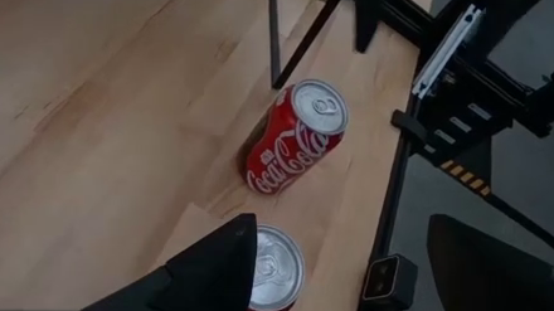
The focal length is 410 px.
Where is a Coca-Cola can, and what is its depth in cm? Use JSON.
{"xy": [300, 129], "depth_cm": 32.3}
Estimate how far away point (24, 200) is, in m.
0.315
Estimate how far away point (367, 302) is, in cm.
40.2
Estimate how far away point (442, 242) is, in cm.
9.5
